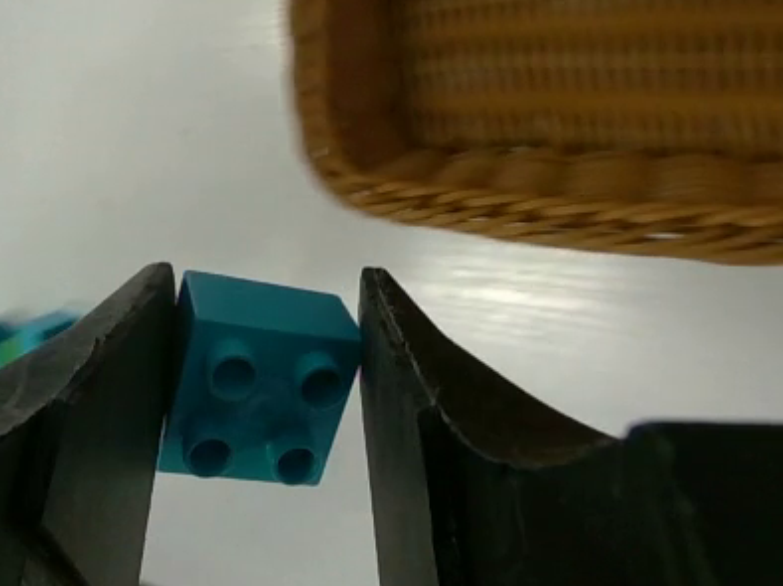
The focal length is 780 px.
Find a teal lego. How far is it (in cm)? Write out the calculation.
Position in the image: (271, 362)
Edges: (251, 480), (275, 286)
Size in the image = sqrt((275 - 251)^2 + (480 - 286)^2) = 195 px
Real size: about 3.4 cm
Depth = focal length * real size / size in the image = 780 * 3.4 / 195 = 13.6 cm
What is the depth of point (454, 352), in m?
0.101
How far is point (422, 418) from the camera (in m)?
0.079
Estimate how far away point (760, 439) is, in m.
0.033
